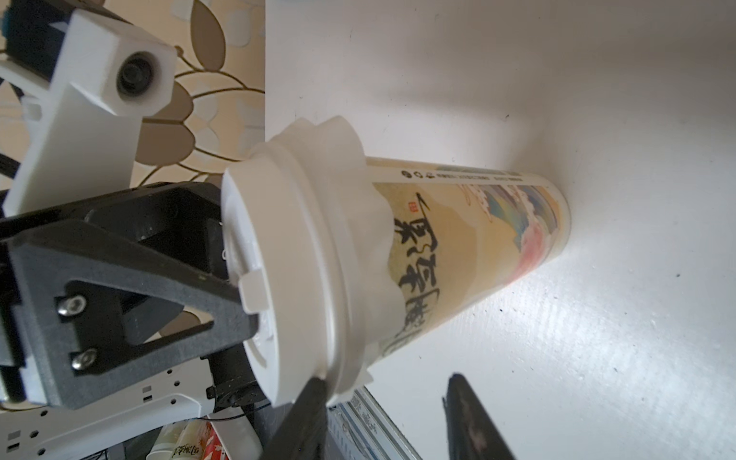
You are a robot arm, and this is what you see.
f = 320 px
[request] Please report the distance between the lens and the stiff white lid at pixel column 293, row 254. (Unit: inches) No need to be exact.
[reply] 3 in.
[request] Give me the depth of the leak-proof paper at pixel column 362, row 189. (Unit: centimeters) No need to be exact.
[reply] 9 cm.
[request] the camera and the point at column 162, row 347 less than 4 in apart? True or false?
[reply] False.
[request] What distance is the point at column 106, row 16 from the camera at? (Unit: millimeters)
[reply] 133 mm.
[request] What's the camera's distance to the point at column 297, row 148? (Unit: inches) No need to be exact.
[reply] 4 in.
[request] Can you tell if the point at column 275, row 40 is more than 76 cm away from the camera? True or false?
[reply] False.
